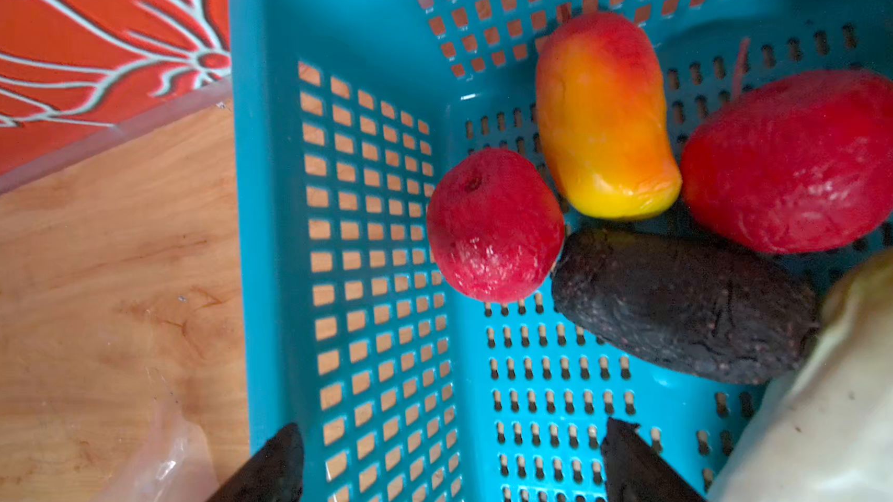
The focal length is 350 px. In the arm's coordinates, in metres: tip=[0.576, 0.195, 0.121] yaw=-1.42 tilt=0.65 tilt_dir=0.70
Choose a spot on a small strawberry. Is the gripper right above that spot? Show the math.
Small strawberry: at (494, 226)
Going straight down, the gripper lands at: (517, 355)
Gap right in the image: about 0.003 m
Gap up in the image: about 0.057 m
Image right, in the arm's axes = (cos(yaw), sin(yaw)) = (cos(-1.42), sin(-1.42)) = (0.150, -0.989)
Image up, in the arm's axes = (-sin(yaw), cos(yaw)) = (0.989, 0.150)
Move = gap right * image right + gap up * image up = 0.003 * (0.150, -0.989) + 0.057 * (0.989, 0.150) = (0.057, 0.006) m
Target = tip + move = (0.576, 0.195) + (0.057, 0.006) = (0.633, 0.201) m
Distance to move = sqrt(0.057^2 + 0.006^2) = 0.057 m
Lined up (within 0.02 m)? 0.057 >= 0.02, so no
